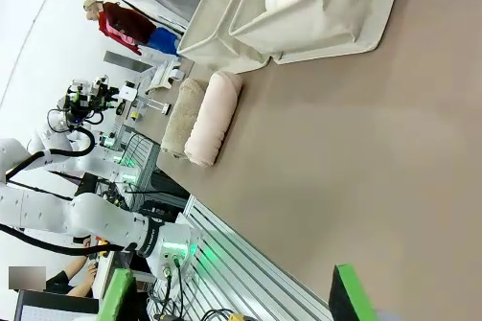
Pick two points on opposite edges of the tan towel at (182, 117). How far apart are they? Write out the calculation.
Actual span ≈ 20.1 cm
Endpoints: (171, 154), (194, 81)
Span in the image = √((194 − 171)² + (154 − 81)²) = 77 px
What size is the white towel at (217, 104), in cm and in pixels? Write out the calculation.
Actual span ≈ 21.2 cm
Endpoints: (196, 163), (230, 73)
Span in the image = √((230 − 196)² + (163 − 73)²) = 96 px
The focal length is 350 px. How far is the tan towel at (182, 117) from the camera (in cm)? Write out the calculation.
Distance from the camera = focal length × actual span / span in the image = 350 × 20.1 / 77 = 91.4 cm
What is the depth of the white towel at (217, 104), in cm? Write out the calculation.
Distance from the camera = focal length × actual span / span in the image = 350 × 21.2 / 96 = 77.3 cm
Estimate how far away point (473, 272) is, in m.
0.251
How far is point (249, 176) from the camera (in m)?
0.629
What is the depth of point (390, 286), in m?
0.324
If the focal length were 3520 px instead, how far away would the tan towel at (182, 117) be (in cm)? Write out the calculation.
Distance from the camera = focal length × actual span / span in the image = 3520 × 20.1 / 77 = 918.9 cm
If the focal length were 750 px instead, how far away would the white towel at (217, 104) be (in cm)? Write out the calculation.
Distance from the camera = focal length × actual span / span in the image = 750 × 21.2 / 96 = 165.6 cm
